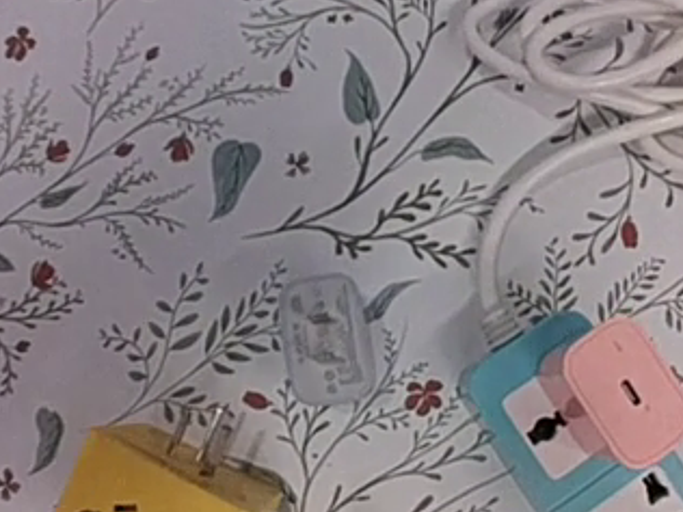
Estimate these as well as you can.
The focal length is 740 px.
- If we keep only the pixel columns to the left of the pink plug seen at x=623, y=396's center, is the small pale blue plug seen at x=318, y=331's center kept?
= yes
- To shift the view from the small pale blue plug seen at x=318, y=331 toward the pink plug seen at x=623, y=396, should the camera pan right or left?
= right
